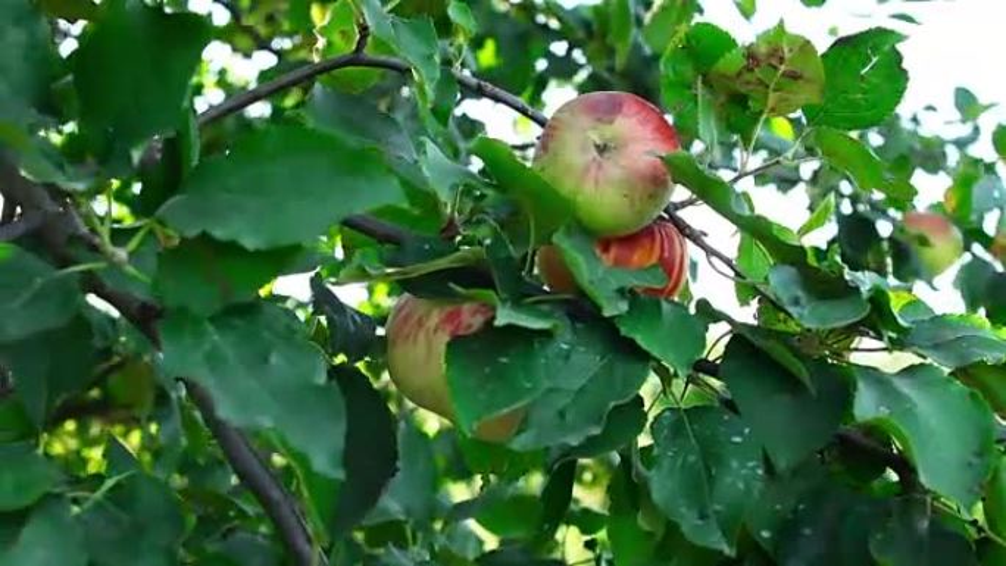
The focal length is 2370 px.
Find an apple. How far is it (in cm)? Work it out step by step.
Location: (609, 160)
Endpoints: (578, 97), (641, 227)
Size in pixels = √((641 − 578)² + (227 − 97)²) = 144 px
Actual size ≈ 6.9 cm
Distance from the camera = focal length × actual size ÷ size in pixels = 2370 × 6.9 ÷ 144 = 113.6 cm
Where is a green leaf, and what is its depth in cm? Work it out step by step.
Location: (271, 196)
Endpoints: (162, 208), (389, 172)
Size in pixels = √((389 − 162)² + (208 − 172)²) = 230 px
Actual size ≈ 9.2 cm
Distance from the camera = focal length × actual size ÷ size in pixels = 2370 × 9.2 ÷ 230 = 94.8 cm
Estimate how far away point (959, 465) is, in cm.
103.3
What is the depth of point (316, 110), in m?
1.19
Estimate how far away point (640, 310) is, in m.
1.06
